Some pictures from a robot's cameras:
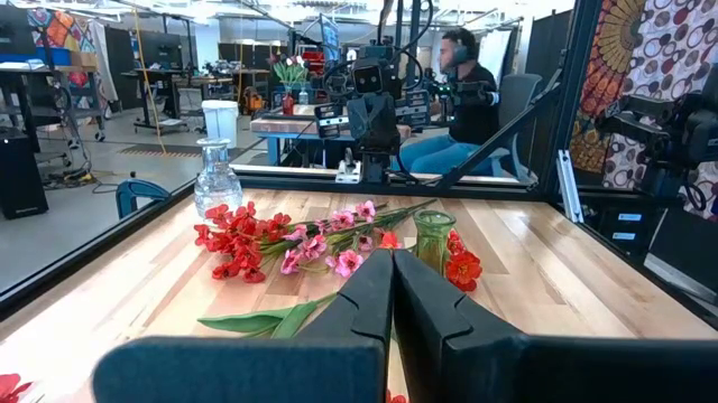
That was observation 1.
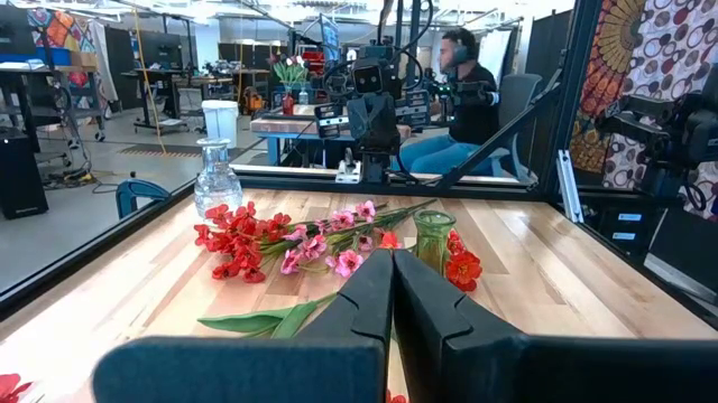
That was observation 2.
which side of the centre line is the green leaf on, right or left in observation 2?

Left

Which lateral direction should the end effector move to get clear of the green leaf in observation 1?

Right

